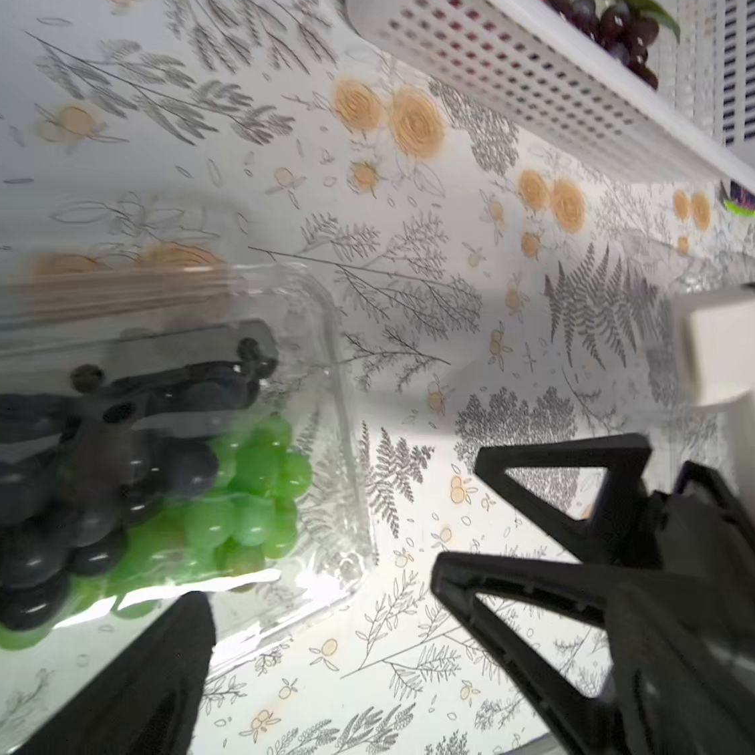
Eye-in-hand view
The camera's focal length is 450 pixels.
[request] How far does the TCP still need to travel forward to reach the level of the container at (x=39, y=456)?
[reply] About 0.039 metres.
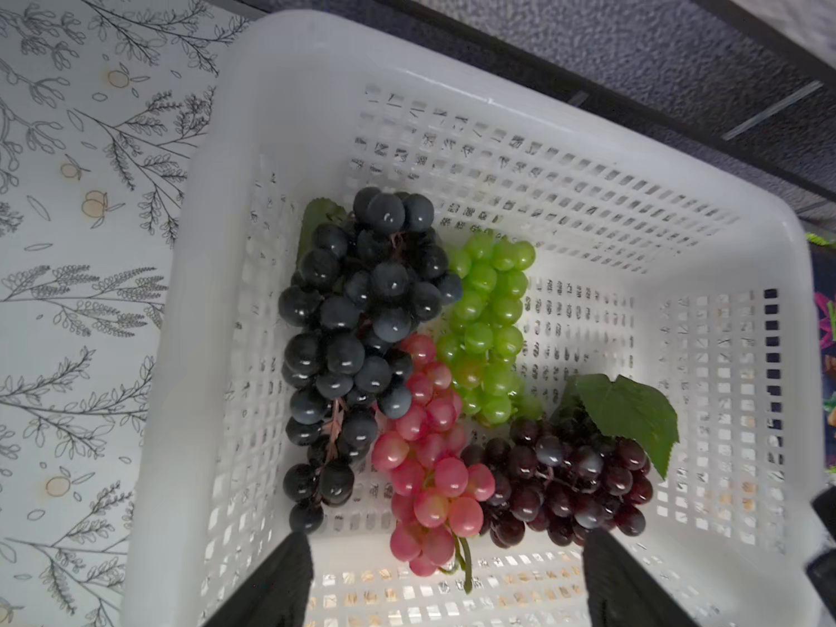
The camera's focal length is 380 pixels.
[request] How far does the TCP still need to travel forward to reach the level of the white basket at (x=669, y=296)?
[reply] About 0.227 metres.
